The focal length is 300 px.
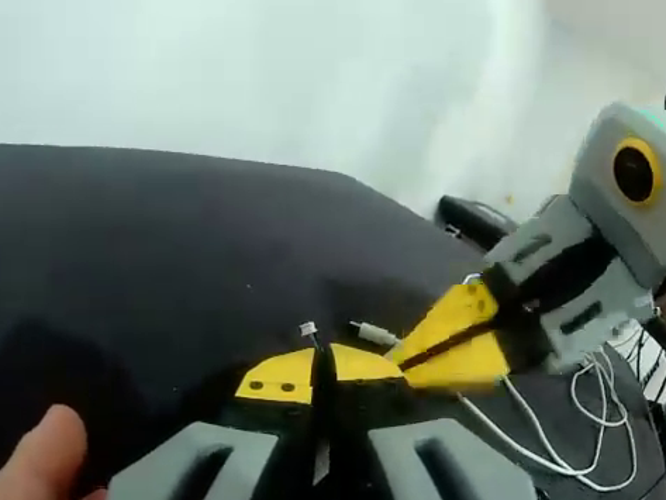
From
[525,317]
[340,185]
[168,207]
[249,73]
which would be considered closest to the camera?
[525,317]

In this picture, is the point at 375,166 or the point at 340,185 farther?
the point at 375,166

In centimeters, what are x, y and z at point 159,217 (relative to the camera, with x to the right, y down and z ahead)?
(-12.1, -2.0, 18.3)

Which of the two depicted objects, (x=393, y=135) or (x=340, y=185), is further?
(x=393, y=135)

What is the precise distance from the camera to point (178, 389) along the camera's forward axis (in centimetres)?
9.3

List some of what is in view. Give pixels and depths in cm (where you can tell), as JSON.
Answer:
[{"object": "thin white cable", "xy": [541, 435]}, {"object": "dark grey tabletop", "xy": [75, 259], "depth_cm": 11.2}]

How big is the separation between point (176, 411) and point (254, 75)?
38.0 cm

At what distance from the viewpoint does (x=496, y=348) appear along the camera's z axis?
0.341ft

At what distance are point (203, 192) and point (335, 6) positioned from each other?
34.1cm

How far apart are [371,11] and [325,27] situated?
10.7cm

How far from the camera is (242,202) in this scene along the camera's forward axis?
26.7 cm

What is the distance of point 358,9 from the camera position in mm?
359

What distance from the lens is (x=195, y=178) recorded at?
0.876 feet

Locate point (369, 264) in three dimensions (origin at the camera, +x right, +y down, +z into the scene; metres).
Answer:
(0.032, 0.012, 0.260)

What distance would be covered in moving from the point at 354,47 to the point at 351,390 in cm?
49.5

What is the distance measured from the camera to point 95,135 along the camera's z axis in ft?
0.754

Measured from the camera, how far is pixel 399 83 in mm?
541

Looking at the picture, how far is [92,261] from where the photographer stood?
119 millimetres
